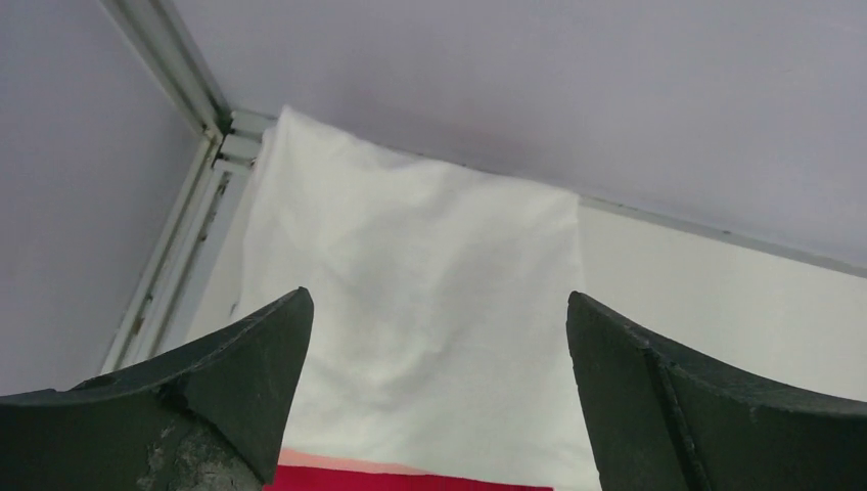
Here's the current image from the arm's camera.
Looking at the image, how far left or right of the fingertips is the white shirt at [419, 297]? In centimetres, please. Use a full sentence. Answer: Lining my fingers up with the white shirt at [419, 297] takes a sideways move of 1.4 cm left.
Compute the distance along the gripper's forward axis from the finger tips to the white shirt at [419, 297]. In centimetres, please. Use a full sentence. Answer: The white shirt at [419, 297] lies ahead of the gripper tips, along the gripper axis, by 8.6 cm.
